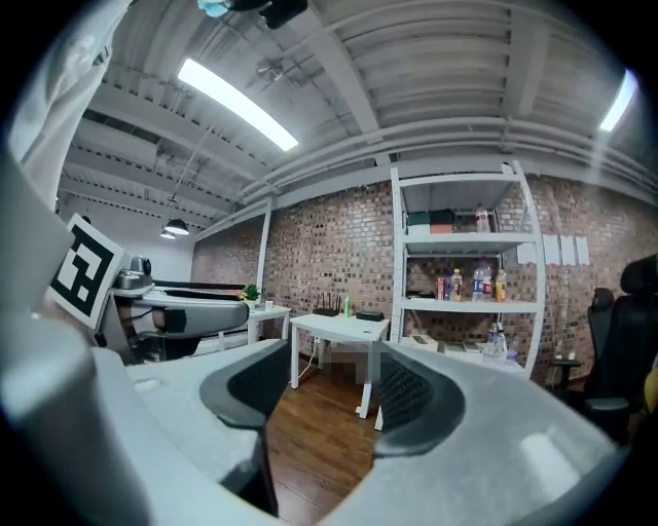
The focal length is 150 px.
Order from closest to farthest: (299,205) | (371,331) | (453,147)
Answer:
(371,331), (453,147), (299,205)

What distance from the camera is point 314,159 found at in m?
2.00

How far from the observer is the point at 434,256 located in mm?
1321

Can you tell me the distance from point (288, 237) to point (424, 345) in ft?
7.13

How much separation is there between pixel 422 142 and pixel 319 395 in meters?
2.76

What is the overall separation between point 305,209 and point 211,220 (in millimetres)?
4400

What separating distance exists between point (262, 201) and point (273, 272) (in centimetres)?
131.0

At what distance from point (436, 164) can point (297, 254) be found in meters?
2.12

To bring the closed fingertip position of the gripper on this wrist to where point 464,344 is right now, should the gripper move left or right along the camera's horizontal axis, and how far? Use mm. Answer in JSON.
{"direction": "right", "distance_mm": 961}

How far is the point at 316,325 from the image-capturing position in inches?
50.09

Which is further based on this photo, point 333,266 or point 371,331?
point 333,266

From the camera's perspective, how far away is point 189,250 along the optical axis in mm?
4996

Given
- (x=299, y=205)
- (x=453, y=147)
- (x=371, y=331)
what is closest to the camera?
(x=371, y=331)

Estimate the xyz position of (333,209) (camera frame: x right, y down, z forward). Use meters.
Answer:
(0.025, -0.759, 1.998)

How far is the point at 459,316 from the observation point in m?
1.17

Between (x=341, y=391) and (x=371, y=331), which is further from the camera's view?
(x=341, y=391)

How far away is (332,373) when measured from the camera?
1.66 metres

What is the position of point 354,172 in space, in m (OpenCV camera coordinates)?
(0.303, -1.271, 1.906)

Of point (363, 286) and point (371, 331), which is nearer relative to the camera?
point (371, 331)

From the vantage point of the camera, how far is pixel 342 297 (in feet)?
5.86

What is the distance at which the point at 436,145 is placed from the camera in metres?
1.17

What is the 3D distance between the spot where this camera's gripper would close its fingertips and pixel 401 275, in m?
0.93

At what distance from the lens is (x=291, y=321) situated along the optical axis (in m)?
1.36

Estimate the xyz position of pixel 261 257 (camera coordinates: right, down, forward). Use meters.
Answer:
(-1.130, -0.139, 2.381)

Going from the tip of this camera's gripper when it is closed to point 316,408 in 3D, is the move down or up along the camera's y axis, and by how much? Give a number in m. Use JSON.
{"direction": "down", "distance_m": 1.173}

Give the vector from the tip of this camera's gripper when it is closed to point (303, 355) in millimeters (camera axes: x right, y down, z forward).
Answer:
(-378, 1189, 1848)

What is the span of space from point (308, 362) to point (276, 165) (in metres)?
3.03
